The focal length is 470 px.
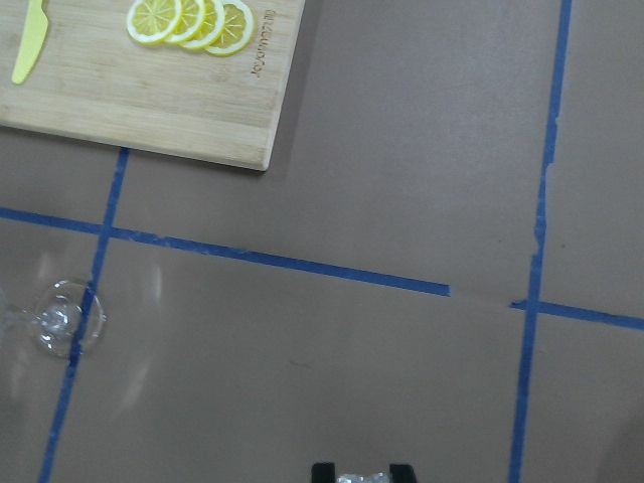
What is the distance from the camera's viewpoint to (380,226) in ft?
1.398

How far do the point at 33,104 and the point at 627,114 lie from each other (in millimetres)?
564

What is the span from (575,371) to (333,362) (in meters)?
0.205

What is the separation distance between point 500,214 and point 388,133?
0.417 feet

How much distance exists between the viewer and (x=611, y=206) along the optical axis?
416 mm

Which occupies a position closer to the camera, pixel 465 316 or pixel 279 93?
pixel 465 316

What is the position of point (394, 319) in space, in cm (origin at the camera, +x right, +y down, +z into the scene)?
(6.3, 7.0, 41.1)

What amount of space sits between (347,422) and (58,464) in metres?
0.257

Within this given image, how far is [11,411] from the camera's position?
1.369 ft

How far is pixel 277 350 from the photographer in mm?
413

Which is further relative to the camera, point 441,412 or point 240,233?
point 240,233

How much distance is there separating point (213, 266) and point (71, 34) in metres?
0.275

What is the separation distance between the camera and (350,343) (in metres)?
0.410

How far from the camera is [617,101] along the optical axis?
0.432 metres

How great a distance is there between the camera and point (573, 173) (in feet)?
1.388

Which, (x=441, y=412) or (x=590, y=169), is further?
(x=590, y=169)

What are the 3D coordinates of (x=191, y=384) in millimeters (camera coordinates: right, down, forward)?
(-117, 129, 412)

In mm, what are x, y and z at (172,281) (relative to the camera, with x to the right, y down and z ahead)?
(-139, 38, 430)

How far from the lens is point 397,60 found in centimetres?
45.3

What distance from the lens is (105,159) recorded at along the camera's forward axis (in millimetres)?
454

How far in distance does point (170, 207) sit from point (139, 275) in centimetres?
6.9
